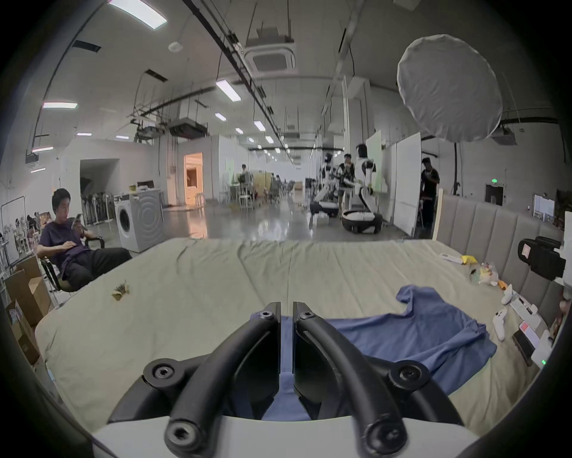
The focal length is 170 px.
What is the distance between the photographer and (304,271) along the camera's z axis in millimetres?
669

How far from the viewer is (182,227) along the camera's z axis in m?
3.457

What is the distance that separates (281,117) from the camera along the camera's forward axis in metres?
6.731

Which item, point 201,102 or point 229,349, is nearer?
point 229,349

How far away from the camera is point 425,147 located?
19.185 ft

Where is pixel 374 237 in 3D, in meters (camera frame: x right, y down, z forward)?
(1.439, 0.124, 2.552)

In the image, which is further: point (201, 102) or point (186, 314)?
point (201, 102)

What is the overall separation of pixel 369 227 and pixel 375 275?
7.648 feet

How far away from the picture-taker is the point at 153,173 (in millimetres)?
5630

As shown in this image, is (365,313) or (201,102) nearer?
(365,313)

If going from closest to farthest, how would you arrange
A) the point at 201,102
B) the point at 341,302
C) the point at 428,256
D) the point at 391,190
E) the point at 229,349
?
the point at 229,349, the point at 341,302, the point at 428,256, the point at 391,190, the point at 201,102

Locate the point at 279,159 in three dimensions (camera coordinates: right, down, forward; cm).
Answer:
(-30.6, -307.4, 702.7)

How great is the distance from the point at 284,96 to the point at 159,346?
785.4 centimetres

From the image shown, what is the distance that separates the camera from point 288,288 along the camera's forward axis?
1.841ft

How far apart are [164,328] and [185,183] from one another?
7560 millimetres

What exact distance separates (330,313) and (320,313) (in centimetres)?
2.9

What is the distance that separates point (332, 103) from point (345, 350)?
7.840 m

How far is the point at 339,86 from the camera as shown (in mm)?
4637

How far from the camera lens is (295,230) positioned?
3.173 m

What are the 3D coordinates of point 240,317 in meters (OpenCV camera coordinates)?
(-0.125, 0.239, 0.417)

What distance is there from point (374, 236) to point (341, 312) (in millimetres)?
2514

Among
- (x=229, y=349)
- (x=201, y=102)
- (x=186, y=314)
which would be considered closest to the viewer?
(x=229, y=349)

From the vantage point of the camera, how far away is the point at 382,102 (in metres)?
4.837
